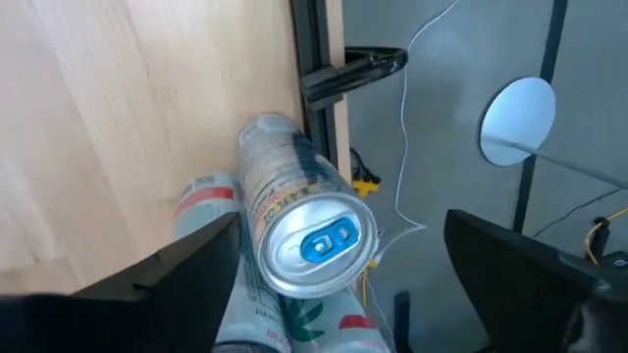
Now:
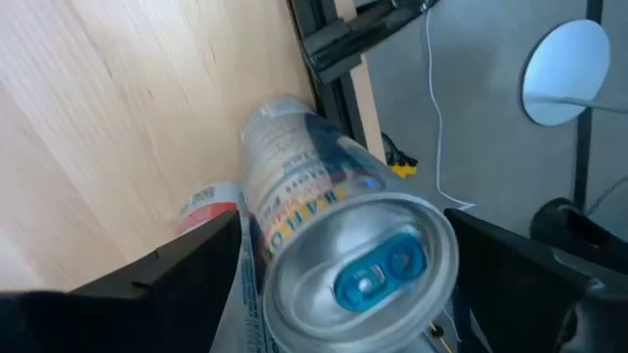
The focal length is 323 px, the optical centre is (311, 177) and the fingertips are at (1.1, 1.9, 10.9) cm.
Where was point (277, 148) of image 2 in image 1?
[272, 156]
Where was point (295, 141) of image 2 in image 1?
[285, 153]
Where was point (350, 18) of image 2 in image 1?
[339, 66]
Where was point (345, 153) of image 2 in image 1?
[318, 166]
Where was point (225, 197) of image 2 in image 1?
[223, 183]
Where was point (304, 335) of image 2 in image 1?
[280, 277]
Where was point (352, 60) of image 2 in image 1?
[336, 97]
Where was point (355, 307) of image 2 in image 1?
[313, 260]
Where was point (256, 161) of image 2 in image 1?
[255, 162]
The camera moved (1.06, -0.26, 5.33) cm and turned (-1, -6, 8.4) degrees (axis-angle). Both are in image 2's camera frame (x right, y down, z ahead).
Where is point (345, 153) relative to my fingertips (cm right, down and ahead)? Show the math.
In image 1: (318, 166)
Lens distortion: small, but the shift is too small to rely on once the turn is undone
Depth by eye ≈ 10.3 cm
Right of the camera = (x − centre x) × depth / focal length = (345 − 311) × 10.3 / 323 = 1.1 cm
Down from the camera = (y − centre y) × depth / focal length = (153 − 177) × 10.3 / 323 = -0.8 cm
From the fingertips = (right, down, depth) − fingertips = (1.1, -0.8, 10.3) − (1.1, 1.9, 10.9) = (0.0, -2.7, -0.6) cm
Between the fingers? no
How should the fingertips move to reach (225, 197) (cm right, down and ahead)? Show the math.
In image 1: (223, 183)
Lens distortion: small
Corrected for the turn = (223, 183) rotated by (1, 6, -8.4) degrees = (260, 187)
Disparity in x = 260 − 225 = 35 px
Pixels from centre = 260 − 311 = -51 px
Depth = (focal length × move right − pixels from centre × move ahead) / disparity = (323 × 1.06 − (-51) × 5.33) / 35 = (342.38 − (-271.83)) / 35 = 614.21 / 35 = 17.5 cm
Right of the camera = (x − centre x) × depth / focal length = (225 − 311) × 17.5 / 323 = -4.7 cm
Down from the camera = (y − centre y) × depth / focal length = (197 − 177) × 17.5 / 323 = 1.1 cm
From the fingertips = (right, down, depth) − fingertips = (-4.7, 1.1, 17.5) − (1.1, 1.9, 10.9) = (-5.8, -0.8, 6.6) cm
Between the fingers? no
